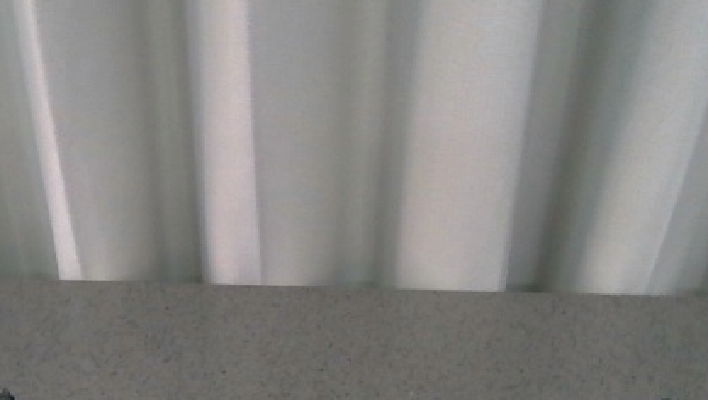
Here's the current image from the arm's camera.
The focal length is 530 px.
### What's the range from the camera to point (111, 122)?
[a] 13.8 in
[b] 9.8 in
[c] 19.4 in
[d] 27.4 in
c

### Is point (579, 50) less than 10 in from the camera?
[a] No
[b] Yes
a

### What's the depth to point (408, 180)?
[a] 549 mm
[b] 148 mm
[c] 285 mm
a

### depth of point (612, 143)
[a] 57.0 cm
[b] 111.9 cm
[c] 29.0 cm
a

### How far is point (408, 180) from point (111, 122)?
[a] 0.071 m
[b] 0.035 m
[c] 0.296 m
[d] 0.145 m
c

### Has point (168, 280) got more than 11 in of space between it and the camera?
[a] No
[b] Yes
b

